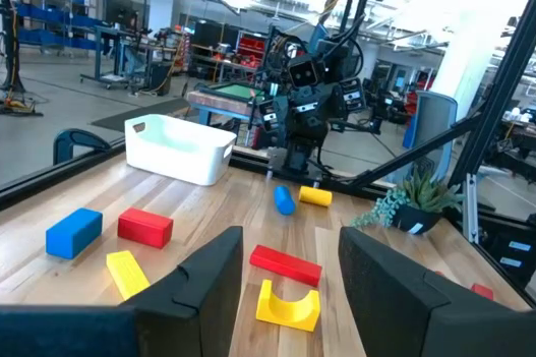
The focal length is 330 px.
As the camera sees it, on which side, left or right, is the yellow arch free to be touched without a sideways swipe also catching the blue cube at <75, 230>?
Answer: right
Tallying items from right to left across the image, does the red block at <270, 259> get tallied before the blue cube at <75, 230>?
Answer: yes
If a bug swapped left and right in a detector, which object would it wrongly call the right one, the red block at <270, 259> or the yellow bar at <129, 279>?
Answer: the yellow bar
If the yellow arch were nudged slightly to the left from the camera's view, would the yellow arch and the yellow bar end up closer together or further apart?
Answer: closer together
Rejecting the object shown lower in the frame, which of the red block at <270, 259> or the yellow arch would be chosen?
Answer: the red block
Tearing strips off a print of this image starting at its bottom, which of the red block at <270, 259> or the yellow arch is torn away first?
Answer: the yellow arch
